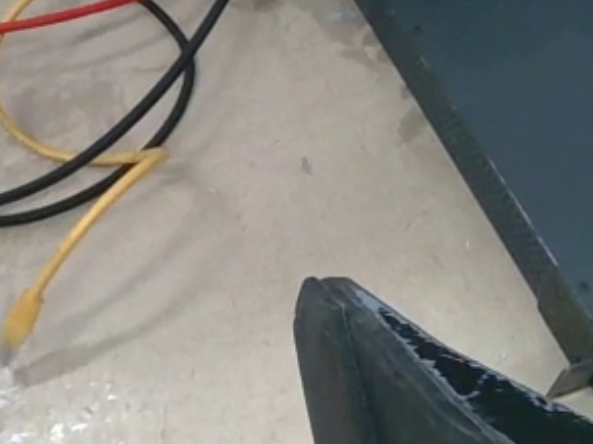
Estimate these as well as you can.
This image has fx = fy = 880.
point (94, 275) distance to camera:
453 millimeters
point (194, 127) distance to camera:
494 millimeters
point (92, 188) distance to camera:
475 millimeters
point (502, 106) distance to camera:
438 millimeters
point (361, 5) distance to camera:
518 millimeters
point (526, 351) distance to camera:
427 millimeters
